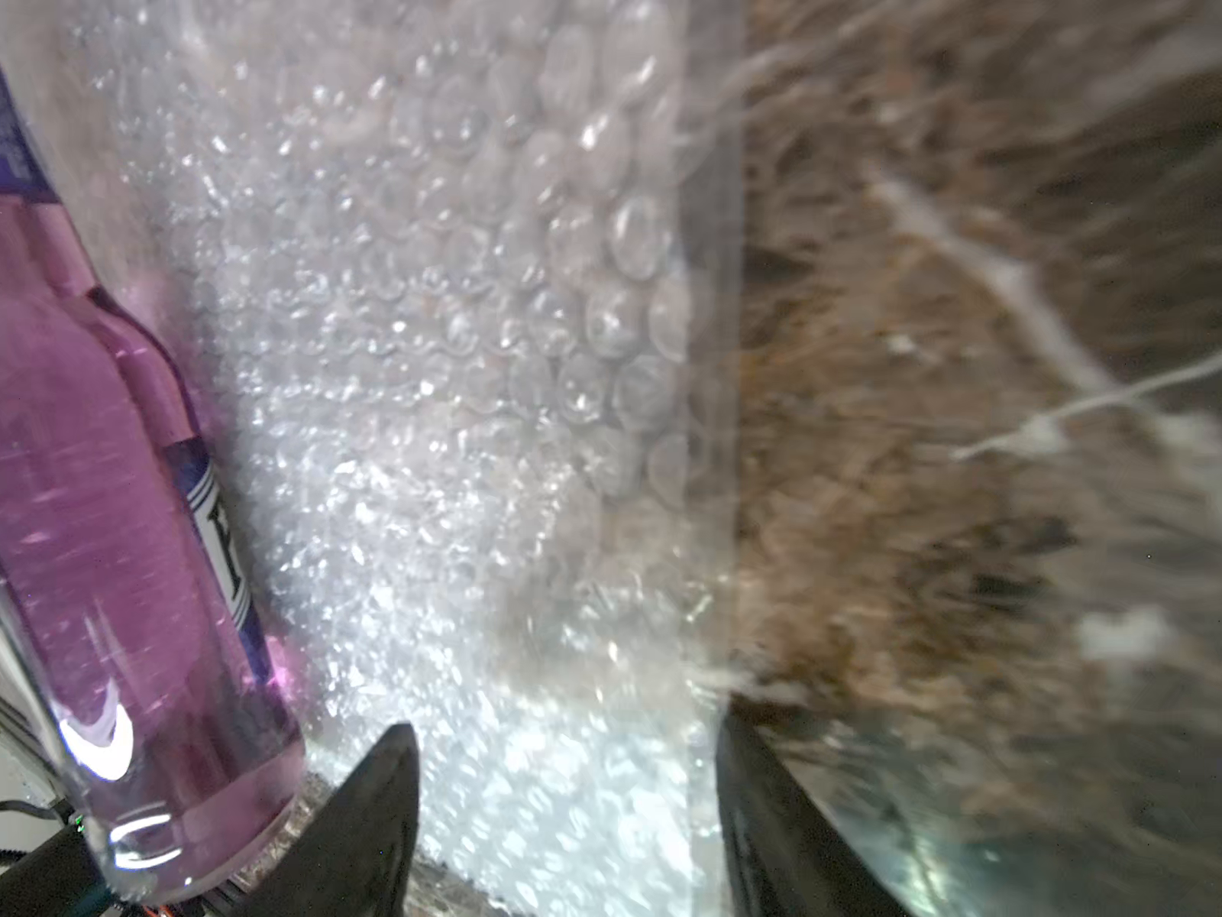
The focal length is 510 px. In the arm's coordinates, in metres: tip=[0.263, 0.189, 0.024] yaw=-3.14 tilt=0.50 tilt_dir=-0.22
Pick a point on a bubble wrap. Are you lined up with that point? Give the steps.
Bubble wrap: at (434, 192)
Spot straight below the gripper: (605, 689)
Gap right in the image ≈ -0.035 m
Gap up in the image ≈ 0.089 m
Image right, in the arm's axes = (cos(yaw), sin(yaw)) = (cos(-3.14), sin(-3.14)) = (-1.000, -0.002)
Image up, in the arm's axes = (-sin(yaw), cos(yaw)) = (0.002, -1.000)
Move = gap right × image right + gap up × image up = -0.035 × (-1.000, -0.002) + 0.089 × (0.002, -1.000) = (0.035, -0.089) m
Goal = tip + move = (0.263, 0.189) + (0.035, -0.089) = (0.298, 0.100) m
Length of the move = √(0.035² + (-0.089)²) = 0.096 m
Lined up (within 0.02 m)? 0.096 ≥ 0.02, so no
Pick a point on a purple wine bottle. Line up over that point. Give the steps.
Purple wine bottle: at (31, 409)
Spot straight below the gripper: (605, 689)
Gap right in the image ≈ -0.124 m
Gap up in the image ≈ 0.049 m
Image right, in the arm's axes = (cos(yaw), sin(yaw)) = (cos(-3.14), sin(-3.14)) = (-1.000, -0.002)
Image up, in the arm's axes = (-sin(yaw), cos(yaw)) = (0.002, -1.000)
Move = gap right × image right + gap up × image up = -0.124 × (-1.000, -0.002) + 0.049 × (0.002, -1.000) = (0.124, -0.049) m
Goal = tip + move = (0.263, 0.189) + (0.124, -0.049) = (0.387, 0.140) m
Length of the move = √(0.124² + (-0.049)²) = 0.133 m
Lined up before the move (within 0.02 m)? 0.133 ≥ 0.02, so no
